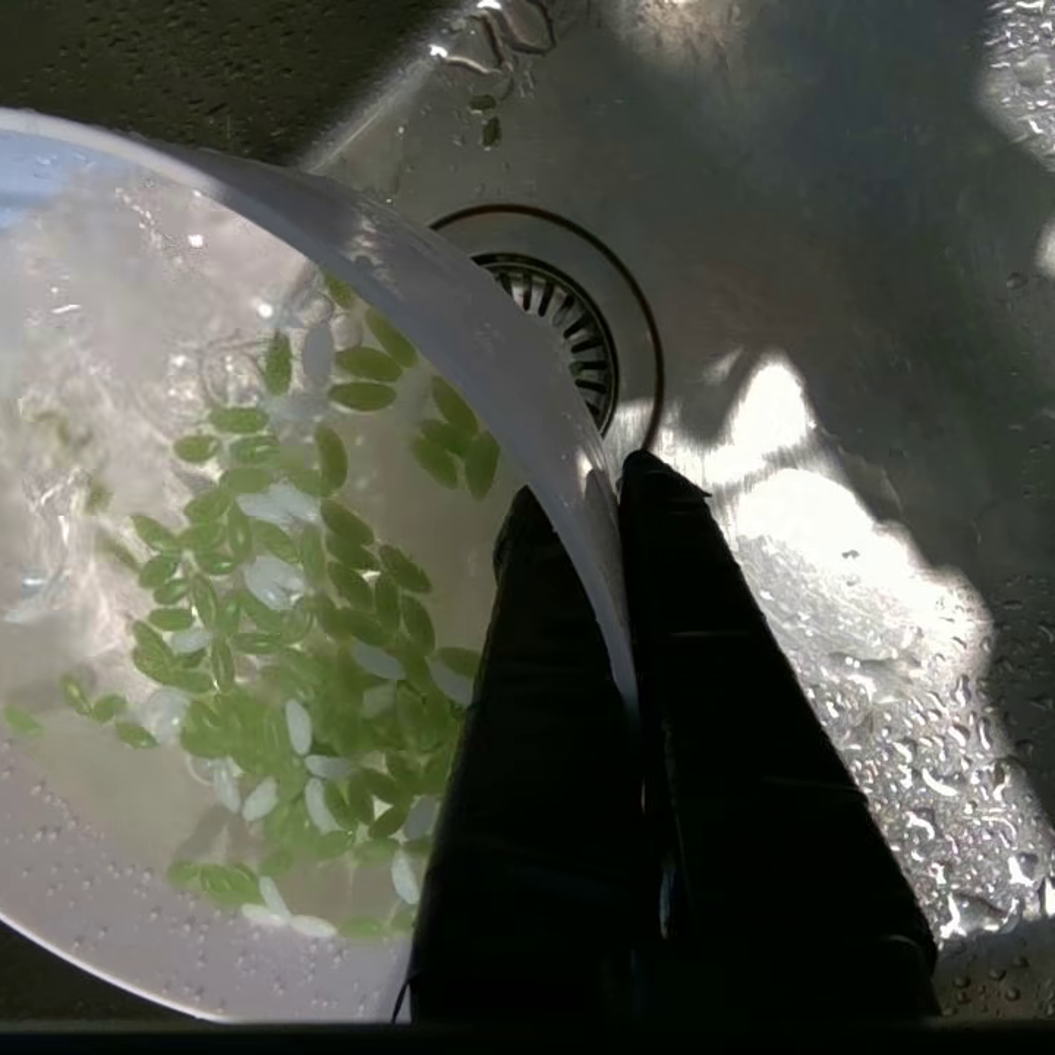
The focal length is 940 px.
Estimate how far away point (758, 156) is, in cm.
26.9
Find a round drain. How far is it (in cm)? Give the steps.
Position in the image: (554, 268)
Endpoints: (497, 205), (658, 416)
Size in pixels = sqrt((658 - 497)^2 + (416 - 205)^2) = 265 px
True size: about 8.5 cm
Distance from the camera = focal length * true size / size in pixels = 940 * 8.5 / 265 = 30.2 cm
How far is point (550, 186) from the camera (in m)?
0.292
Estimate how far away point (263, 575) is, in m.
0.148
